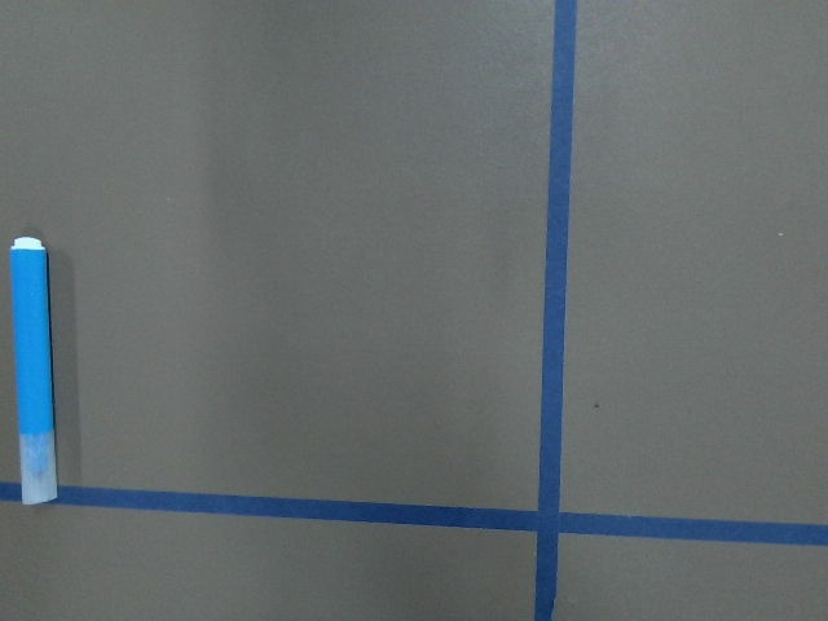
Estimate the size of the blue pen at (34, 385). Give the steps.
Real size ≈ 13.6 cm
Opposite edges: (28, 237), (39, 503)
Size in pixels = sqrt((39 - 28)^2 + (503 - 237)^2) = 266 px
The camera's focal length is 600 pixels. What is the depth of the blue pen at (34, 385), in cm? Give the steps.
Distance = focal length * real size / size in pixels = 600 * 13.6 / 266 = 30.7 cm
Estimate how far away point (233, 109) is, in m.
0.295
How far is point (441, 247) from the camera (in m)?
0.288
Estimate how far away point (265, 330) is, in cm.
29.7
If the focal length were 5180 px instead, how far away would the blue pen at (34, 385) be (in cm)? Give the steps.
Distance = focal length * real size / size in pixels = 5180 * 13.6 / 266 = 264.8 cm
